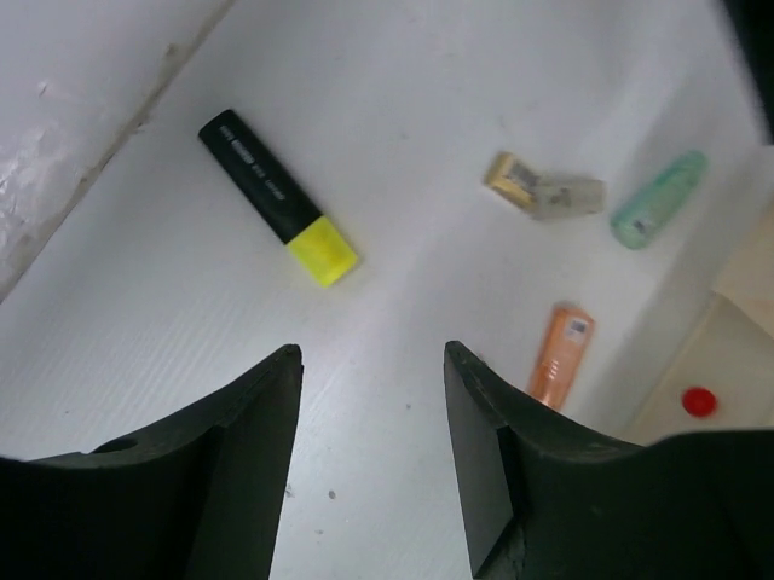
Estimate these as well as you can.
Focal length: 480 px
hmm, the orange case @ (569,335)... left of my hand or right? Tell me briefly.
Hmm, right.
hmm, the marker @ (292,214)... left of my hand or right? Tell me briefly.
Hmm, left.
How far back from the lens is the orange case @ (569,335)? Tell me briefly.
12.0 inches.
